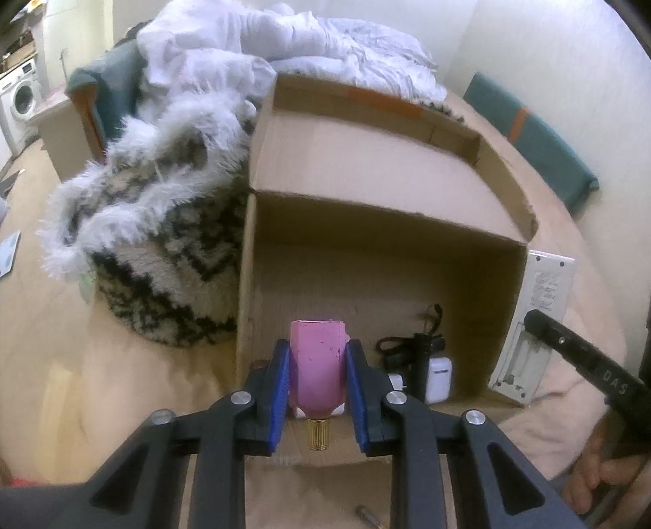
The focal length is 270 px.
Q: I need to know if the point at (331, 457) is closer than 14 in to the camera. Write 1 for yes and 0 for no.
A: 1
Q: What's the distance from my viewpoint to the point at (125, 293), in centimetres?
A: 20.9 cm
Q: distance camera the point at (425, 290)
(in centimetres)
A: 30.2 cm
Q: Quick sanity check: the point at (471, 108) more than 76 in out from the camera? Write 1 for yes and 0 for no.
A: 0
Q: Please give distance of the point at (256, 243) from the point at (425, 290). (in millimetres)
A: 200 mm
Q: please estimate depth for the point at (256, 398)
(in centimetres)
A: 7.5 cm
